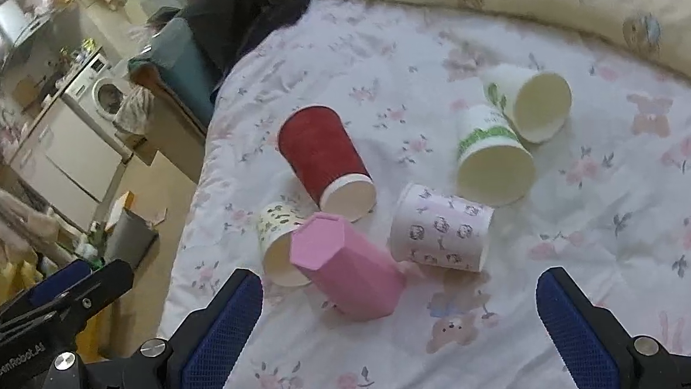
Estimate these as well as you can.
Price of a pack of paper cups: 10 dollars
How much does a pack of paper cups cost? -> 10 dollars
Let's figure out how wide the pink hexagonal cup at (349, 263) is. Give it in m. -> A gripper closing on the pink hexagonal cup at (349, 263) needs an opening of about 0.054 meters.
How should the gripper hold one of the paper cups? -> Gently, so it doesn't get crushed.
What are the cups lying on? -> A white bed cover with a floral and bear print.
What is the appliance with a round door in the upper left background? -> It looks like a white front-loading washing machine.
